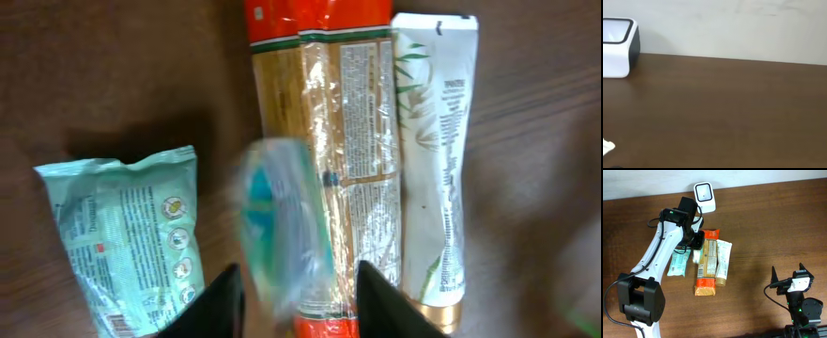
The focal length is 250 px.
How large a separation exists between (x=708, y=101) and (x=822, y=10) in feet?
1.123

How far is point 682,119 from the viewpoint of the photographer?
40.9 cm

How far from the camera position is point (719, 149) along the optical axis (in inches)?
13.79

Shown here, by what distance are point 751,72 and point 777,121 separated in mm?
186

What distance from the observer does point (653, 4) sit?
0.597m

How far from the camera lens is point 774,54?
62.0 centimetres

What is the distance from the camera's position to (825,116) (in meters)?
0.420

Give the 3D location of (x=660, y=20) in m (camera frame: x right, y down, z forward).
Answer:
(-0.124, -0.149, 0.613)

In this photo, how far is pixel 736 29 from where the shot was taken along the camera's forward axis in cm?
60.2

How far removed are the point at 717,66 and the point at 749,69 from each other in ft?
0.239

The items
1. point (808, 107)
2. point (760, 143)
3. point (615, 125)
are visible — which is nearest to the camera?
point (760, 143)

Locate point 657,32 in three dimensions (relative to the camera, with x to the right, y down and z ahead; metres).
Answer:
(-0.135, -0.123, 0.629)

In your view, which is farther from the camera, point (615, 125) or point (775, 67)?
point (775, 67)

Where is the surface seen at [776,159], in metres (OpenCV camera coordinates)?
(0.084, 0.102, 0.331)

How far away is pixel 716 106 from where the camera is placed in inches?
17.49

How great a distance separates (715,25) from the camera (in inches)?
23.75

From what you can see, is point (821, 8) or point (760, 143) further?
point (821, 8)

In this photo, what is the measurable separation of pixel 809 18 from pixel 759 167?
398 mm

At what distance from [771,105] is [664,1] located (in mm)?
343

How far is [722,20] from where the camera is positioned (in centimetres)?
59.5

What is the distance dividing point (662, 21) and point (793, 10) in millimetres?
307

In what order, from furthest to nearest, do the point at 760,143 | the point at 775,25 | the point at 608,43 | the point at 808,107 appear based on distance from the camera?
1. the point at 775,25
2. the point at 608,43
3. the point at 808,107
4. the point at 760,143
